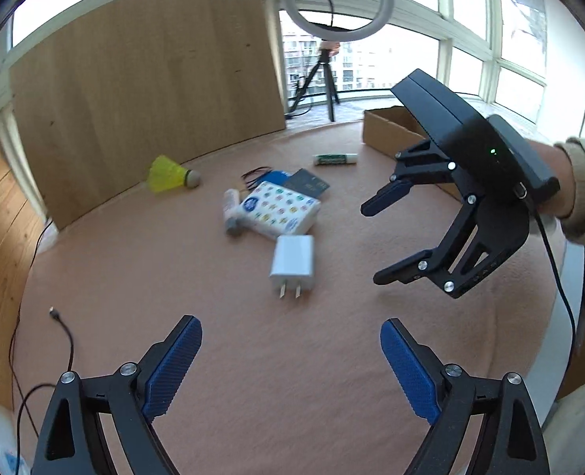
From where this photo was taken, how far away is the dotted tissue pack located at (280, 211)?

About 245 mm.

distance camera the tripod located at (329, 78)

It's 502 mm away.

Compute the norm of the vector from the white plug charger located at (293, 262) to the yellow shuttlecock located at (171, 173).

255 mm

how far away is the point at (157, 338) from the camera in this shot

The depth is 182 mm.

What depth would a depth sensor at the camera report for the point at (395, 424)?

Close to 122 mm.

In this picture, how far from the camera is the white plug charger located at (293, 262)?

It's about 206 mm away.

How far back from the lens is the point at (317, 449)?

I'd say 116 mm.

